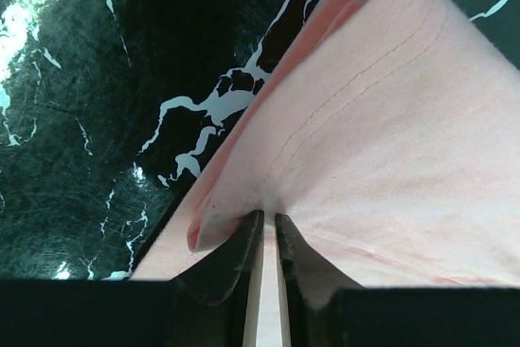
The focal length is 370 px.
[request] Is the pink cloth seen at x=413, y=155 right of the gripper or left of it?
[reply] right
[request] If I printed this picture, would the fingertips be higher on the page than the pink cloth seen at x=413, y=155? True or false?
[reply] False
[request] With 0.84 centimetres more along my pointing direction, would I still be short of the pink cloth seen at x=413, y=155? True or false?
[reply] True
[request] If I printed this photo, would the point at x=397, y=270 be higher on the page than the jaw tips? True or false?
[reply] False
